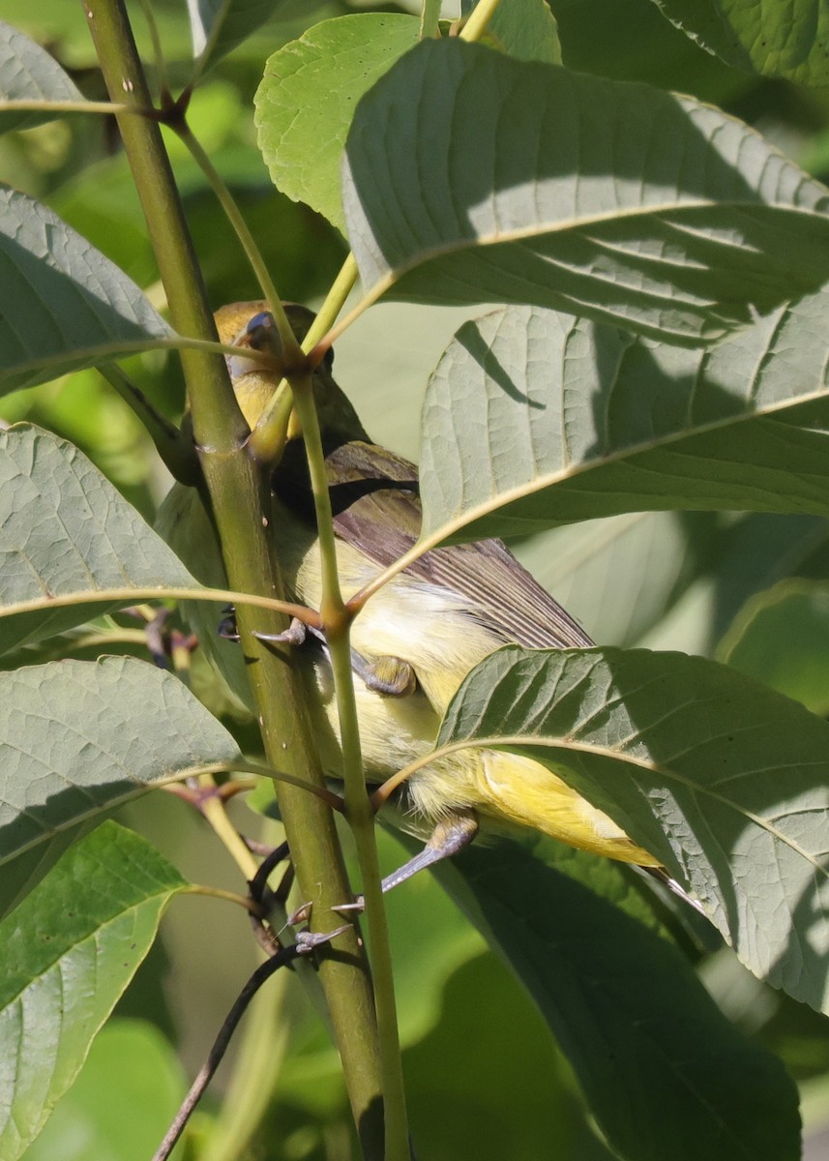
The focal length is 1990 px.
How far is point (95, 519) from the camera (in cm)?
29.5
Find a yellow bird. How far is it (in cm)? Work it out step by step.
Location: (406, 627)
Opposite edges: (225, 307), (620, 859)
Size in pixels = √((620 - 225)² + (859 - 307)²) = 679 px
Actual size ≈ 15.1 cm
Distance from the camera = focal length × actual size / size in pixels = 1990 × 15.1 / 679 = 44.3 cm
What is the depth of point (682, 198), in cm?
25.4
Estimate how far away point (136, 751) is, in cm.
29.8
